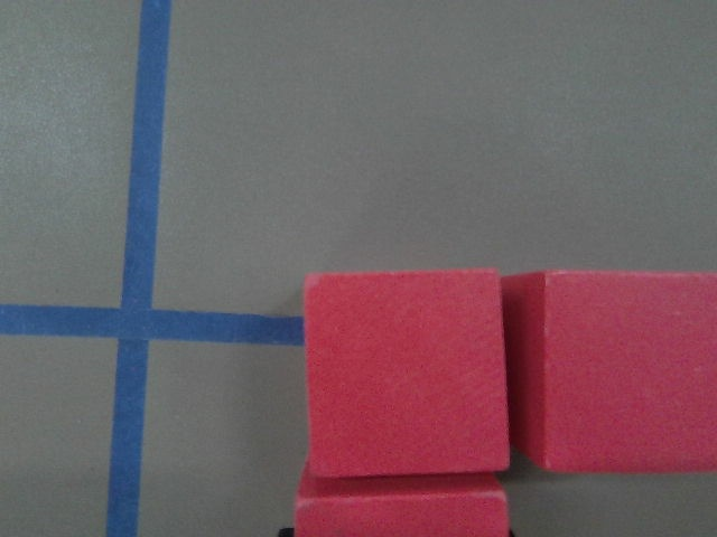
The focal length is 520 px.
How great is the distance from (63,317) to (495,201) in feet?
0.50

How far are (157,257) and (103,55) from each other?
0.237ft

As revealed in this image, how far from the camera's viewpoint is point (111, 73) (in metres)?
0.18

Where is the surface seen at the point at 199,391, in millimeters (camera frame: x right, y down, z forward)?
(-53, 40, 175)

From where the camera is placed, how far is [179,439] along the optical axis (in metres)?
0.17

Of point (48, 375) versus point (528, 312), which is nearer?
point (528, 312)

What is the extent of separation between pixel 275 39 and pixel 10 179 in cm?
10.1

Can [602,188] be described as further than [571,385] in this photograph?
Yes

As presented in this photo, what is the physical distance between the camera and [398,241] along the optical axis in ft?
0.59

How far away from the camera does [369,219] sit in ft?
0.59

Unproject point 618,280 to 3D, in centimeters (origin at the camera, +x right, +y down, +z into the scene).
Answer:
(6.5, 0.2, 13.0)

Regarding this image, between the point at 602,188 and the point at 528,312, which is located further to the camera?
the point at 602,188

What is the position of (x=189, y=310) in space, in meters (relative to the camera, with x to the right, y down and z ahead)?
(-0.057, 0.013, 0.176)

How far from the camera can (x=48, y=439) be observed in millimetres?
172

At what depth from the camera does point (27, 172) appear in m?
0.17

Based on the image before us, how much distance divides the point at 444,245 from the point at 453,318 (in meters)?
0.06

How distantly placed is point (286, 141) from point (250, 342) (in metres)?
0.07

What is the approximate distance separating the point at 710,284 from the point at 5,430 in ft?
0.71

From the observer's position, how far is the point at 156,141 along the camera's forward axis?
177 mm

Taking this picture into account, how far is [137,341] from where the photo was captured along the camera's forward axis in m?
0.17

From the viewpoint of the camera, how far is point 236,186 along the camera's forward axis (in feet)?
0.58
